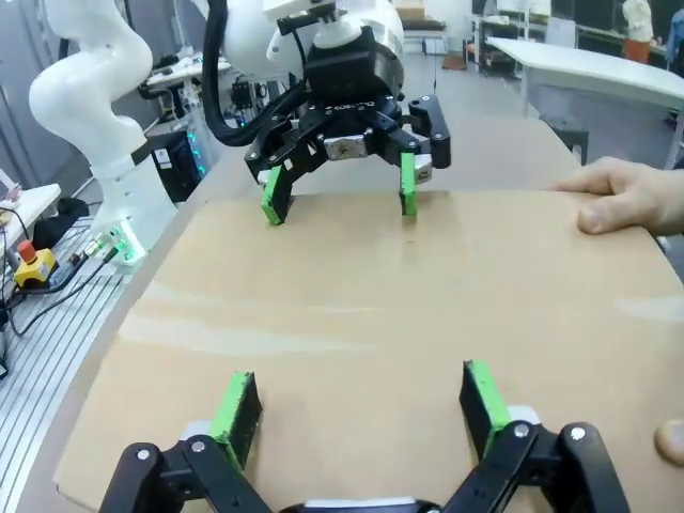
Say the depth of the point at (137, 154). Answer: ~549 millimetres
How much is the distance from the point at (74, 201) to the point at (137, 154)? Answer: ~841 millimetres
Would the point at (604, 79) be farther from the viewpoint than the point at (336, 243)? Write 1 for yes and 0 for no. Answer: 1
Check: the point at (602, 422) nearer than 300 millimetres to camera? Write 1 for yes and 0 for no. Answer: 1
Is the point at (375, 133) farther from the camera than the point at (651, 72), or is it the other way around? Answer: The point at (651, 72)
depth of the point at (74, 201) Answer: ~1121 millimetres
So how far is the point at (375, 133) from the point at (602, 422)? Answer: ~231 millimetres
